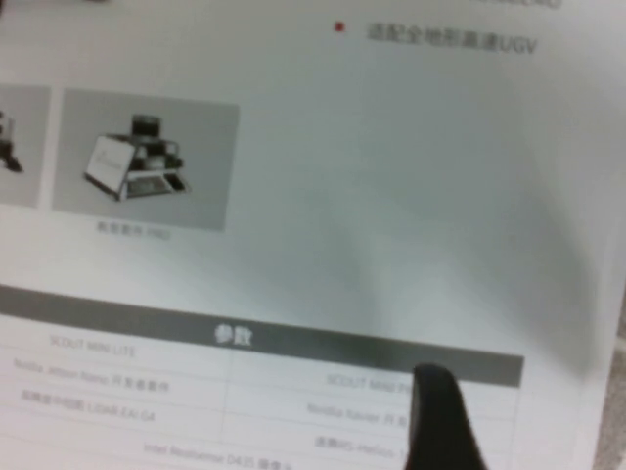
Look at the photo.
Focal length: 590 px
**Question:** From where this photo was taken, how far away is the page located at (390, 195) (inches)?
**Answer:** approx. 5.4 in

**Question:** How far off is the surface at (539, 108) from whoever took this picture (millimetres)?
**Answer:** approx. 131 mm

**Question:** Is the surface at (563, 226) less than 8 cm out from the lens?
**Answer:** no

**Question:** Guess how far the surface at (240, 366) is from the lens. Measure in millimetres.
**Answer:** approx. 147 mm

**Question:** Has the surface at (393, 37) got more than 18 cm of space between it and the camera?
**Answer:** no

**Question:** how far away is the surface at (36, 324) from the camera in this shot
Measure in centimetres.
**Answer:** approx. 15.7 cm

